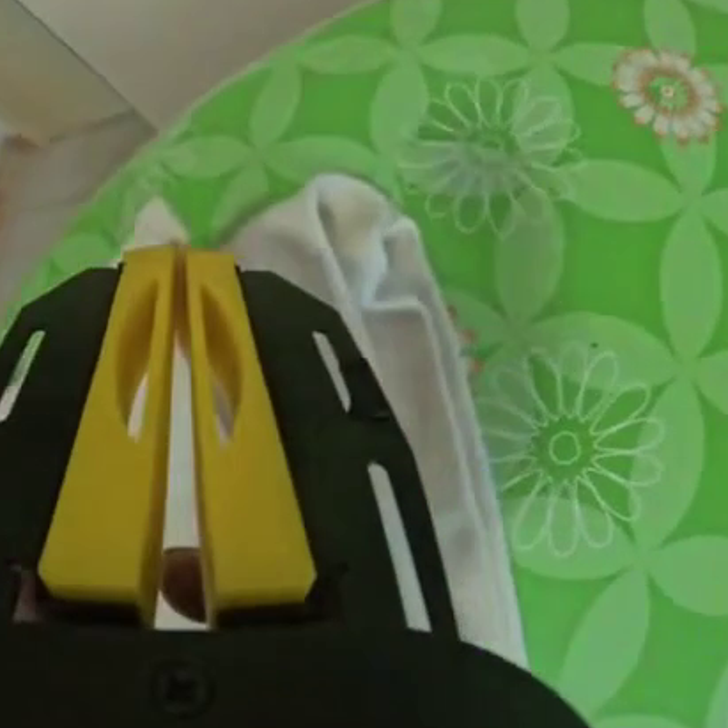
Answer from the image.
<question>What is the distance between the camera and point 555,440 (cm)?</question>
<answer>20.0 cm</answer>
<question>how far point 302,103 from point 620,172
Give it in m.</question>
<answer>0.173 m</answer>
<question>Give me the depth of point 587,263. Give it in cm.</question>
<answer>21.2 cm</answer>
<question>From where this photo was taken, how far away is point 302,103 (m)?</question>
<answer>0.260 m</answer>
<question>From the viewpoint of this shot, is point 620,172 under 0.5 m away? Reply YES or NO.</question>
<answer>YES</answer>
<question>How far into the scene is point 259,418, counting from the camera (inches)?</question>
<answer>3.1 in</answer>
